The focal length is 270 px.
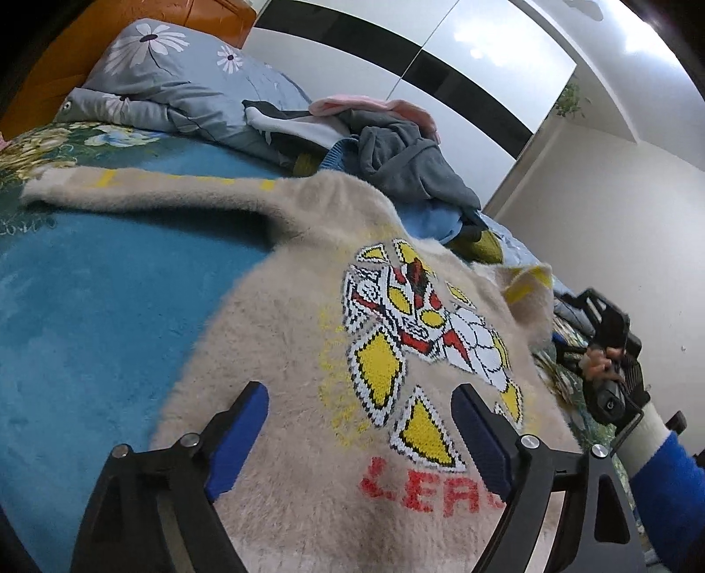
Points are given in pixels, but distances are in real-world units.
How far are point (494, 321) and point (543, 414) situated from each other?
137 mm

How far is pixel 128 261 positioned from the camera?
141 millimetres

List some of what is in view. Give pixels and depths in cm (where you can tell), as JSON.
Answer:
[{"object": "raised sleeve cuff", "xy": [527, 282], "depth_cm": 37.5}, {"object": "blue-green bed blanket", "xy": [87, 300]}, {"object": "grey flowered pillow", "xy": [176, 79]}, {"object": "fuzzy beige sweater", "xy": [290, 335], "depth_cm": 14.1}]

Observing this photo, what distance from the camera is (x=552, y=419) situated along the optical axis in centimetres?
19.8

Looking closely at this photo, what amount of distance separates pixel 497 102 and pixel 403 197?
6.022 ft

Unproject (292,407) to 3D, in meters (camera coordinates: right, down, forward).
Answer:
(-0.029, 0.045, 0.118)

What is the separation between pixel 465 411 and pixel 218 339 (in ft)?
0.378

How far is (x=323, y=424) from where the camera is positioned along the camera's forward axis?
120 mm

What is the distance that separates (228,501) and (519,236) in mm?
3543

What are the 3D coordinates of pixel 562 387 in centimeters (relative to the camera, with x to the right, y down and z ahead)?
(31.8, 11.9, 31.8)

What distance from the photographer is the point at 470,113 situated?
4.562ft

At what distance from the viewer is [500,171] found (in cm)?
166.0

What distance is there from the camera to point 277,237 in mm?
233

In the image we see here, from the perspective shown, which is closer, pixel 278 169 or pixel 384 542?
pixel 384 542

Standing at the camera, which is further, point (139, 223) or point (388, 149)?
point (388, 149)

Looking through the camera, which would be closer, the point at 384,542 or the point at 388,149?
the point at 384,542

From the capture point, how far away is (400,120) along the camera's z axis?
0.399 metres

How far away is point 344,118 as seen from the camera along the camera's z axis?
1.319 feet
